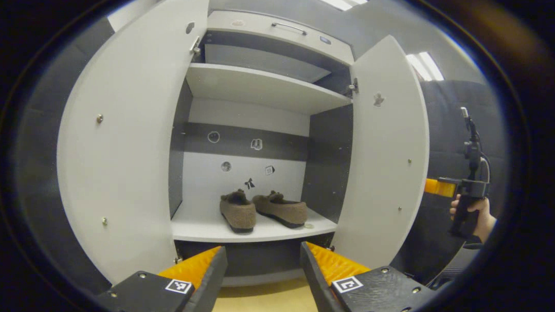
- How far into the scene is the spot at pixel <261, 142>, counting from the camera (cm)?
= 63.9
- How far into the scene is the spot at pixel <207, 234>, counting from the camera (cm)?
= 32.4
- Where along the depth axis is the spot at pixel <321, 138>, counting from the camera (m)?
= 0.616
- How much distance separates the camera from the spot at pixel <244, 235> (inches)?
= 14.0
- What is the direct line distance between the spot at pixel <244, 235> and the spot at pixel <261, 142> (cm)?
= 40.1
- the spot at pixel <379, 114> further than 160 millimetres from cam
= Yes
